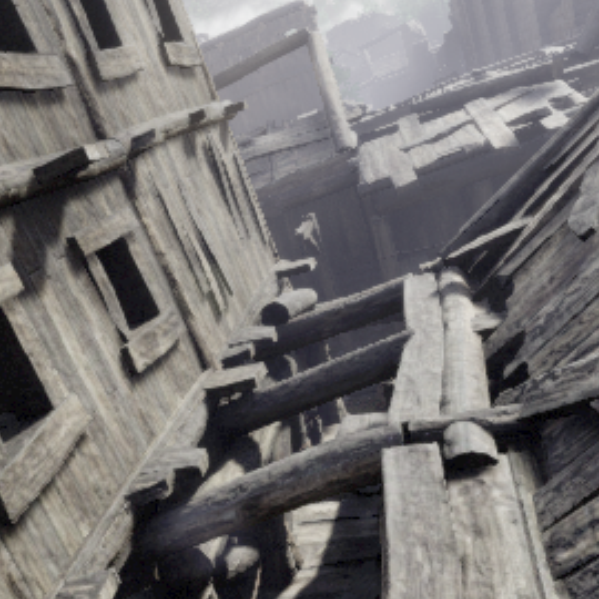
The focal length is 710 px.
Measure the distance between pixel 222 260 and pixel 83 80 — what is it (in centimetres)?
317

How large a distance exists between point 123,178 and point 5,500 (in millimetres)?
4296

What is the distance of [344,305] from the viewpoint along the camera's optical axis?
972 cm

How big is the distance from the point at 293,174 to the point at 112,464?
1407cm

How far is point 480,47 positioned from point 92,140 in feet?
140

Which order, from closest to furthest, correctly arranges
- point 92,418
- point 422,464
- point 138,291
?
point 422,464 < point 92,418 < point 138,291

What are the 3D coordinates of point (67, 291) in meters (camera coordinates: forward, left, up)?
(6.03, 2.04, 0.05)

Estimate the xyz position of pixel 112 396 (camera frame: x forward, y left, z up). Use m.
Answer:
(6.12, 1.70, -0.87)

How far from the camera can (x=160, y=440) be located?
21.6ft

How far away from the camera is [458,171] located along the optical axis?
1655 centimetres

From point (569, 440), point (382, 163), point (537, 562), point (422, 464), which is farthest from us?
point (382, 163)

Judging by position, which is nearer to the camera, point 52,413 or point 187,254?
point 52,413

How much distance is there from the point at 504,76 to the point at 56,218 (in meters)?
14.8

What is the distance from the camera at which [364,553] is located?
8.94 m

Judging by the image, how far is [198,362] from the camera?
818 cm

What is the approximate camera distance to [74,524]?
16.5 feet

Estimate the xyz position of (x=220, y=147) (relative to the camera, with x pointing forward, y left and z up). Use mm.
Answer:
(11175, 1286, 2246)

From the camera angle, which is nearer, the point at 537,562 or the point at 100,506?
the point at 537,562

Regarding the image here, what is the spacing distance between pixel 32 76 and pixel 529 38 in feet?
109

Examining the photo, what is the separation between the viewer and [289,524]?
9.07 meters

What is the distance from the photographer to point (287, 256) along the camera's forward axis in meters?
19.5

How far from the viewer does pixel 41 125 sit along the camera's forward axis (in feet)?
21.5

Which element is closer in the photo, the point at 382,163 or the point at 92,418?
the point at 92,418
